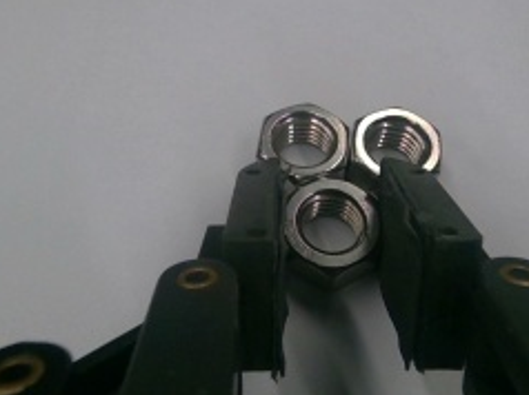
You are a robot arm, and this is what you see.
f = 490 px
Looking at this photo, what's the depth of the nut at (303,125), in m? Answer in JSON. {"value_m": 0.11}
